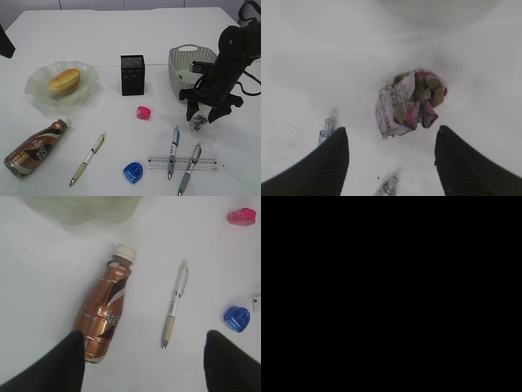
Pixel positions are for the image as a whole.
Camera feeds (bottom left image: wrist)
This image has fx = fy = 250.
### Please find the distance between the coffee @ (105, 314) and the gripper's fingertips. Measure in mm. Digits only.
214

